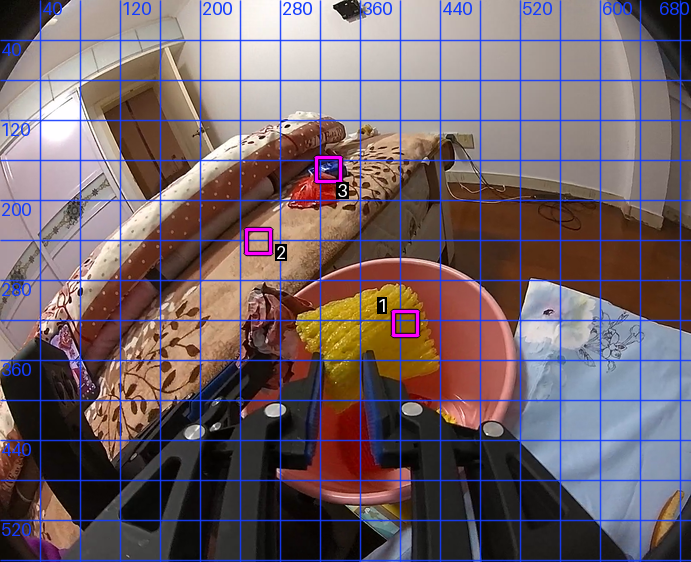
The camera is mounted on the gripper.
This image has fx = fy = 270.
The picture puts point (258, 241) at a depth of 430mm.
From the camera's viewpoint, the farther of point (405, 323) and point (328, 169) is point (328, 169).
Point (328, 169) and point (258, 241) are 225mm apart.
